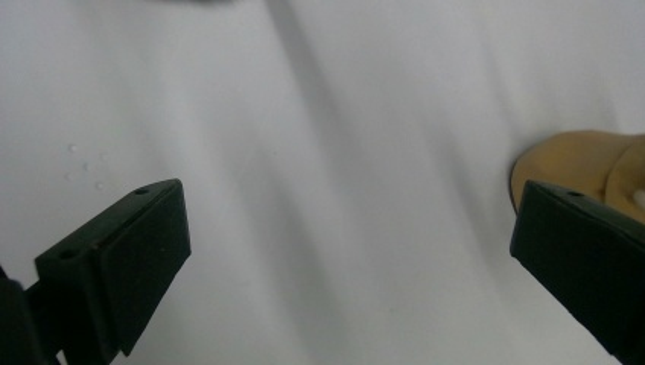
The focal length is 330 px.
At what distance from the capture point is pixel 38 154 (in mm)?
163

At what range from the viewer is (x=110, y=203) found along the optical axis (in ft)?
0.561

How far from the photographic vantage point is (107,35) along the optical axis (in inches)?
6.53

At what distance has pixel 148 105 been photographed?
0.562 ft

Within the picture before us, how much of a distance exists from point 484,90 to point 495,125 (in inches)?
0.92

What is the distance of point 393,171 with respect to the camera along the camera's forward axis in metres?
0.200

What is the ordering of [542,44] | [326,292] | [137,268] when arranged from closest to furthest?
[137,268]
[326,292]
[542,44]

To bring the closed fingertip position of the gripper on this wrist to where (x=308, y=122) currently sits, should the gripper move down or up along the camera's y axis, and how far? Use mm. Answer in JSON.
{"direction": "up", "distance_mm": 40}

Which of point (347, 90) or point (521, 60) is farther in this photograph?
point (521, 60)

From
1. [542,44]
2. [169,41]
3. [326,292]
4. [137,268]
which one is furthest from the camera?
[542,44]

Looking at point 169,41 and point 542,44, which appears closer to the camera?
point 169,41

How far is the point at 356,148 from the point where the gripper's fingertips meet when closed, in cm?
8.7

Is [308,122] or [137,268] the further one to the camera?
[308,122]

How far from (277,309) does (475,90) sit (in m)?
0.181

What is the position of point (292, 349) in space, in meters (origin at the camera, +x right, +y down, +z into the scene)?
(-0.017, 0.098, 0.193)

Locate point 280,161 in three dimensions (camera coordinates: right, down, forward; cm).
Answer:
(-2.3, -1.1, 18.6)

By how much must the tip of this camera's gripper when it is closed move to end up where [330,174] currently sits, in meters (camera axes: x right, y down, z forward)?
(-0.004, -0.011, 0.080)

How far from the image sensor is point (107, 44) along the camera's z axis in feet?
0.545

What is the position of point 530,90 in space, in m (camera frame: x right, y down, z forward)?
(0.137, -0.060, 0.216)

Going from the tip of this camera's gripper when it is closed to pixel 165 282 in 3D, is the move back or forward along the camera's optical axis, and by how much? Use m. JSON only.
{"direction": "back", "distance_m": 0.033}

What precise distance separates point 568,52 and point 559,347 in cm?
20.4

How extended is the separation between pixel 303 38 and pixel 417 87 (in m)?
0.074

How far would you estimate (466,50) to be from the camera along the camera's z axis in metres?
0.206

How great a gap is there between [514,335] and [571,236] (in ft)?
0.629

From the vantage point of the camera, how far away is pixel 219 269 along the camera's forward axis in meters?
0.183

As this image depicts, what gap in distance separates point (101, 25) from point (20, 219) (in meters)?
0.105

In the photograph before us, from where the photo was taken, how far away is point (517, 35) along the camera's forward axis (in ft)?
0.697
